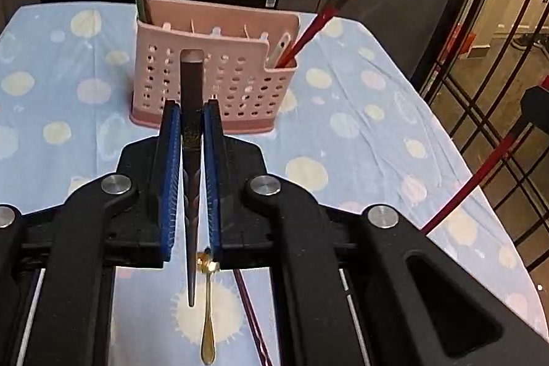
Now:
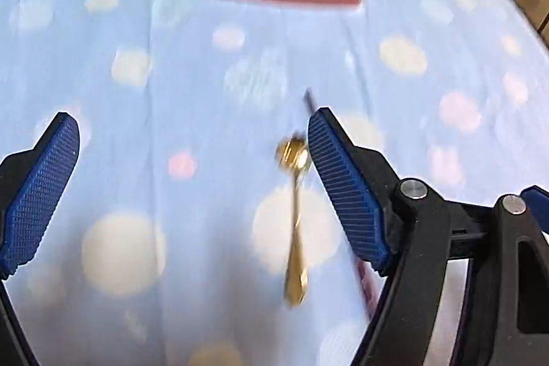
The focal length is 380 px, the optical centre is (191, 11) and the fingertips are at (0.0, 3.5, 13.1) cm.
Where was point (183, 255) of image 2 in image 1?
[126, 333]
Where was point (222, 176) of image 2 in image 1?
[153, 278]
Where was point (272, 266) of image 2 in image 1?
[191, 340]
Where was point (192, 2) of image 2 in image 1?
[131, 134]
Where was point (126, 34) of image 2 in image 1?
[77, 164]
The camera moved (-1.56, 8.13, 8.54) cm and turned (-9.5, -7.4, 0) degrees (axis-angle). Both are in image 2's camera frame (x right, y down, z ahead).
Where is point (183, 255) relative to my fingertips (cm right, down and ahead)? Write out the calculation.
Same point in image 1: (126, 333)
Lens distortion: too large to triangulate
Depth by eye: about 19.1 cm
Right of the camera: about -0.5 cm
Down from the camera: about 14.4 cm
From the fingertips = (right, down, depth) - fingertips = (-0.5, 14.4, 19.1) - (0.0, 3.5, 13.1) = (-0.5, 10.9, 6.0) cm
If I closed now, would that point be between the fingertips? no
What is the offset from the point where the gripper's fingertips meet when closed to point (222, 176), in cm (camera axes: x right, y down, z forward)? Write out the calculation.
Same point in image 1: (153, 278)
Lens distortion: too large to triangulate
Depth by eye: about 23.4 cm
Right of the camera: about 2.1 cm
Down from the camera: about 10.9 cm
From the fingertips = (right, down, depth) - fingertips = (2.1, 10.9, 23.4) - (0.0, 3.5, 13.1) = (2.1, 7.4, 10.3) cm
If I closed now, would that point be between the fingertips? no
